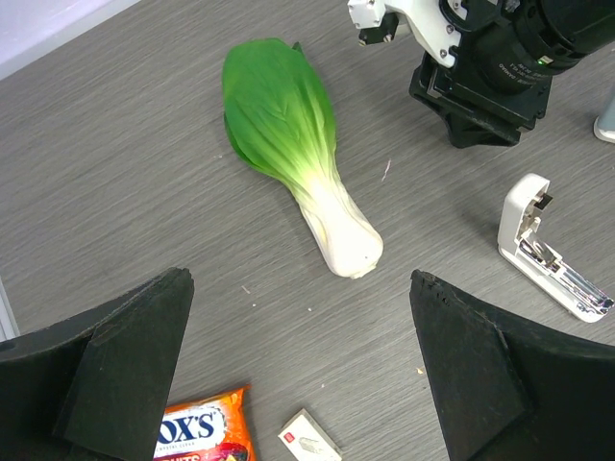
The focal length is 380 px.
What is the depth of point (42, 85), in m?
0.444
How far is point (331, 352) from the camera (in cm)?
36.1
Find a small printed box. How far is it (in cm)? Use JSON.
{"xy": [304, 437], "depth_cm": 33.6}
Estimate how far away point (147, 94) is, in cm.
42.6
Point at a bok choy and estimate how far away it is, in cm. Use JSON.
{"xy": [279, 109], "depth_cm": 33.4}
